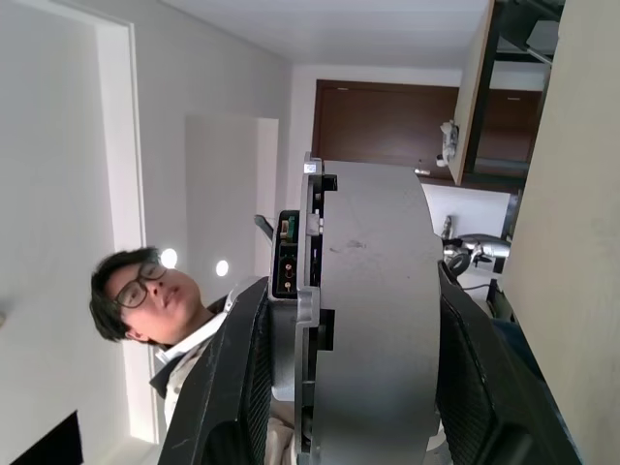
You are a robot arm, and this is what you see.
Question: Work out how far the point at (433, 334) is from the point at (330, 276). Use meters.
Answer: 0.022 meters

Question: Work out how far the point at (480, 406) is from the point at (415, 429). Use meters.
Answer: 0.016 meters

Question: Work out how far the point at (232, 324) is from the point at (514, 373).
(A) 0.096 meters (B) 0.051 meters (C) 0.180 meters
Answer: (B) 0.051 meters

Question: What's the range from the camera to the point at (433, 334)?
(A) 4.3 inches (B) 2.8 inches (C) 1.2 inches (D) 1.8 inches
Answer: (B) 2.8 inches

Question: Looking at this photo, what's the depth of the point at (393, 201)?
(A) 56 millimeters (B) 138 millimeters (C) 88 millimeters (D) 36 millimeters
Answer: (C) 88 millimeters

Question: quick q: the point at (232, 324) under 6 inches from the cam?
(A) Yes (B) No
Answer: (A) Yes

